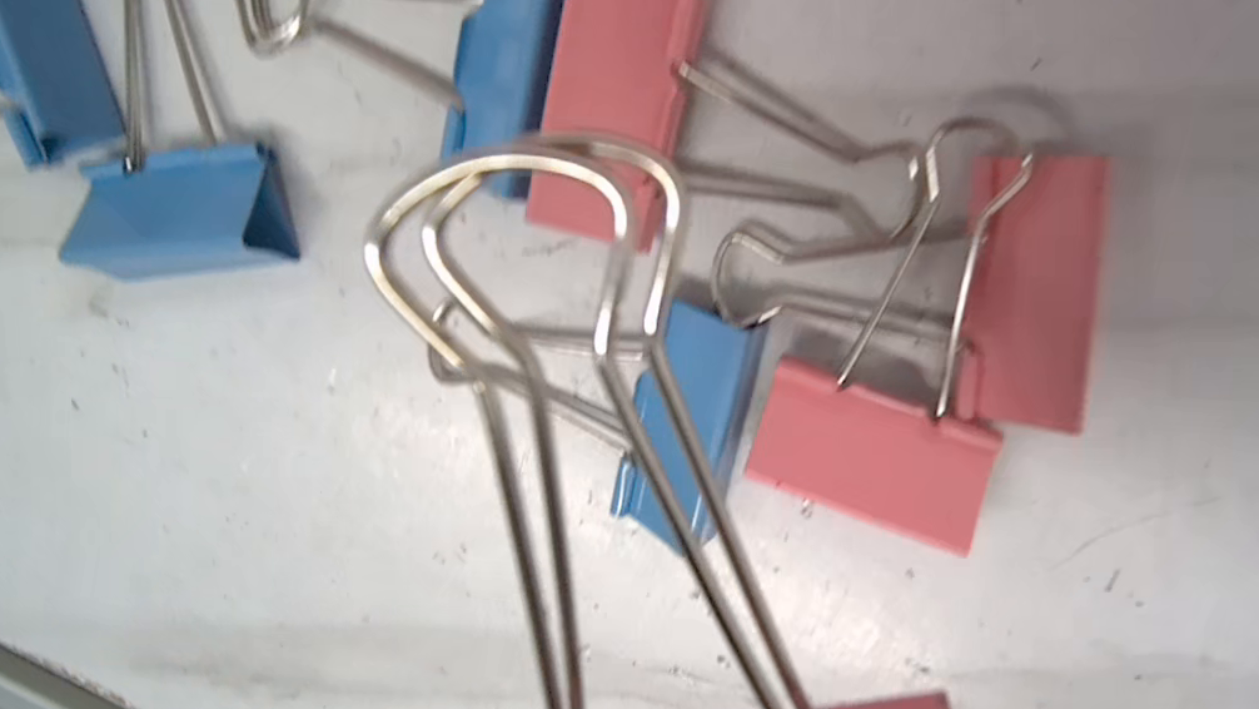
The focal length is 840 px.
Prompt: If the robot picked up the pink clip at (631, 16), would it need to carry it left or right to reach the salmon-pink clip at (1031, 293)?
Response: right

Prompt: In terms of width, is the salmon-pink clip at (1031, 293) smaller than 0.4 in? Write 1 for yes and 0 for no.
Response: 0

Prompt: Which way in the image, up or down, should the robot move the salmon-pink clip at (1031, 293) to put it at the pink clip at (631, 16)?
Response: up

